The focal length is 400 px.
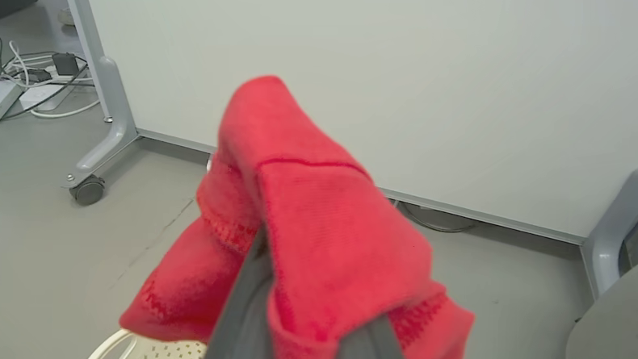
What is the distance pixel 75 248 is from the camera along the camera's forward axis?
70.0 cm

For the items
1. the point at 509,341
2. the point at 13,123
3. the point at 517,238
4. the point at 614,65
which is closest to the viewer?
the point at 614,65

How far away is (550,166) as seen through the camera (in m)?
0.611

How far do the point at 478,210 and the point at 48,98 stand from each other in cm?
112.1

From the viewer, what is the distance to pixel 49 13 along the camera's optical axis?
161.7cm

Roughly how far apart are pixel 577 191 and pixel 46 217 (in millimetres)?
952

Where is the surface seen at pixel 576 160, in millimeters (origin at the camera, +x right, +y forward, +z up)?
(383, 591, 29)

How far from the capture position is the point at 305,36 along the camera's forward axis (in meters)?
0.603

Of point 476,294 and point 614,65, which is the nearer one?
point 614,65

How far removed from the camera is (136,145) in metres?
0.940

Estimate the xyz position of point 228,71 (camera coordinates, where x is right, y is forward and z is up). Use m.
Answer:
(-0.160, 0.687, 0.190)

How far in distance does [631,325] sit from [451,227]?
414 millimetres

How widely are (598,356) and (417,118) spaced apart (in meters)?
0.384

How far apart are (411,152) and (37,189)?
0.768 metres

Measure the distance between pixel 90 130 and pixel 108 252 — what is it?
0.436m

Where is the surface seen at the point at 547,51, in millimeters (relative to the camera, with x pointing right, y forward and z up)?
(296, 512, 167)

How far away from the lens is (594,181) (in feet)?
1.978

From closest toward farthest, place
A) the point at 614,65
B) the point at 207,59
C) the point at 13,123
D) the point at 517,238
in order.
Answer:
the point at 614,65 → the point at 207,59 → the point at 517,238 → the point at 13,123

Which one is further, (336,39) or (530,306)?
(530,306)

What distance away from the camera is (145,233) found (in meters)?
0.733

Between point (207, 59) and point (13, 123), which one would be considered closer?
point (207, 59)

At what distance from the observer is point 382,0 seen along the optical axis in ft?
1.759

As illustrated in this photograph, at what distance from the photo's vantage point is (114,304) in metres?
0.618
